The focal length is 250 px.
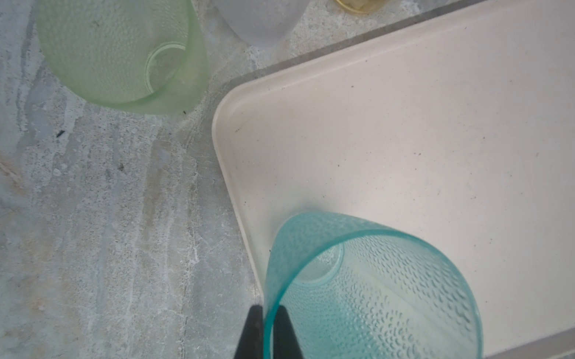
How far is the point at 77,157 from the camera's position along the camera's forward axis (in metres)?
0.19

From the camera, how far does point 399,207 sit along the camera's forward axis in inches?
8.26

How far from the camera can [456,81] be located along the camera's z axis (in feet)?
0.67

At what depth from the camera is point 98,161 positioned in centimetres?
18.9

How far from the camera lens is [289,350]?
71 mm

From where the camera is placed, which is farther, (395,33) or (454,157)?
(454,157)

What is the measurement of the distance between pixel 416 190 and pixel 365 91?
0.09m

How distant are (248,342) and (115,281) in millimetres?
184

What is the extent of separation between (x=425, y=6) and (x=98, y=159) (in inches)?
11.12

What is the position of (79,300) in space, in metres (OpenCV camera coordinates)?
(-0.174, 0.094, 0.197)

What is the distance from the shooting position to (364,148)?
0.20 meters

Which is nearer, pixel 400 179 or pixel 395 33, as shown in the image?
pixel 395 33

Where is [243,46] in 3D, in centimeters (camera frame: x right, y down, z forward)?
(-3.5, -9.7, 19.1)

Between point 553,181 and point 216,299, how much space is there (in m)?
0.29

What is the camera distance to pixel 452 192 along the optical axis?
21.2cm

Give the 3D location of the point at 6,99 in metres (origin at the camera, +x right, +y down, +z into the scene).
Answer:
(-0.221, -0.059, 0.180)

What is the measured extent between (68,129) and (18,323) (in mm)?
158

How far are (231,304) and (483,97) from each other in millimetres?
259

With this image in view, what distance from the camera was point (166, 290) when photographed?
0.20 metres

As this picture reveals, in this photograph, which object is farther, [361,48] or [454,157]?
[454,157]

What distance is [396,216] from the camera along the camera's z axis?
0.21 m
